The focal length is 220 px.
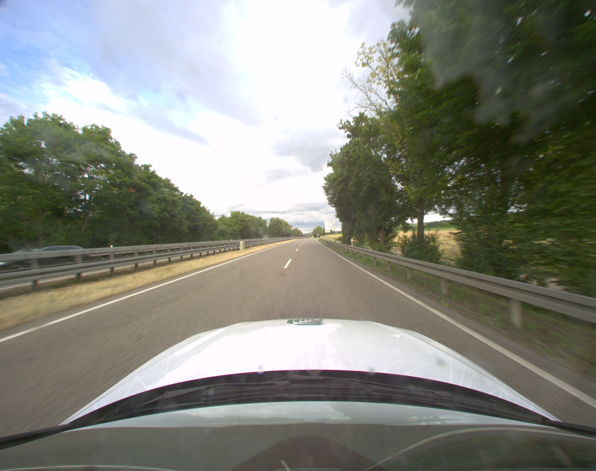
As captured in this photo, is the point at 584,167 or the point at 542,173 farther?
the point at 542,173

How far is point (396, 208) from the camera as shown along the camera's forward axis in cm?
1588

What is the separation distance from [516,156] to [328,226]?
48567mm

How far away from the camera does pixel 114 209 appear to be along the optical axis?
24.1 meters

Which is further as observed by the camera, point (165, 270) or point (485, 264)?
point (165, 270)

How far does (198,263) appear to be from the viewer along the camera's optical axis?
12.0 metres

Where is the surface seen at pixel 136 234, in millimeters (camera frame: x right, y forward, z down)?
(-20230, 27297, 47)

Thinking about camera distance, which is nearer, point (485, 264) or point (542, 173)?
point (542, 173)

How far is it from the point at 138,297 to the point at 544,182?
10.3m

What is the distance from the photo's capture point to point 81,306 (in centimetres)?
496

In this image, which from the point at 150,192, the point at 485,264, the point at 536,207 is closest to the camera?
the point at 536,207

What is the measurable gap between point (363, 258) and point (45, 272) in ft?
45.6

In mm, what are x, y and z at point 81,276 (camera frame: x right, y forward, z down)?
(-9132, 9209, 1703)

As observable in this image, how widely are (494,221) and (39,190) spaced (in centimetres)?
2891

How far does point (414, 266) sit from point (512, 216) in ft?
9.58

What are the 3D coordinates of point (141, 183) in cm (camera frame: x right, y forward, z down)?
(-1571, 2182, -487)

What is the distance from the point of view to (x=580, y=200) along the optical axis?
4346 millimetres

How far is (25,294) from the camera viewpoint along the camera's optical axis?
633 centimetres

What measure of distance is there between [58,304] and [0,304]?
1651mm

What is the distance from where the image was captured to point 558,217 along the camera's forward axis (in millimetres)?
4951

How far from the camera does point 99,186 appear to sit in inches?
731

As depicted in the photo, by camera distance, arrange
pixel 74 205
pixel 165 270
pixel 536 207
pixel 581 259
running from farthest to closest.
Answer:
pixel 74 205, pixel 165 270, pixel 536 207, pixel 581 259

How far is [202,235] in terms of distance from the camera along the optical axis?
44.6 m
